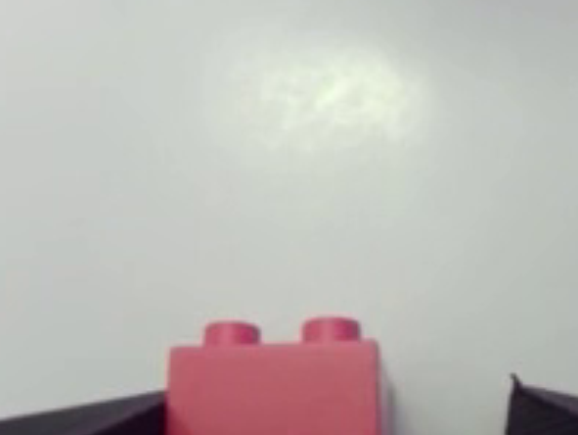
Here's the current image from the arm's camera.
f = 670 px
(1) What's the camera depth reading for the small red two-stud duplo brick located at (280, 401)? Answer in a sentence.
Solution: Its depth is about 9.3 cm.
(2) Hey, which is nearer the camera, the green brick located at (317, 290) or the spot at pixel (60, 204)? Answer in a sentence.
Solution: There isn't a green brick in this view.
(3) Less than 30 cm from the camera: is that where the spot at pixel (247, 221) is?
Solution: Yes
